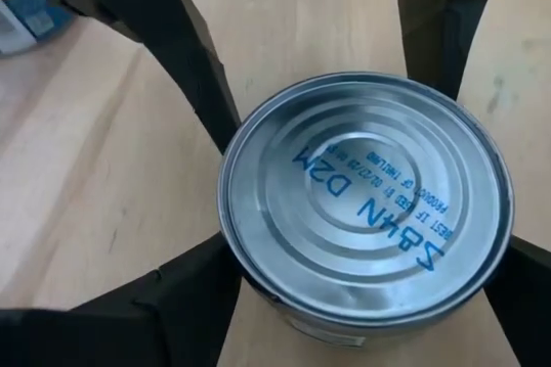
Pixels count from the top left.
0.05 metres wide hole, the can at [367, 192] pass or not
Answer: No
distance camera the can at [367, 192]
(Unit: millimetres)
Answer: It's 85 millimetres away.
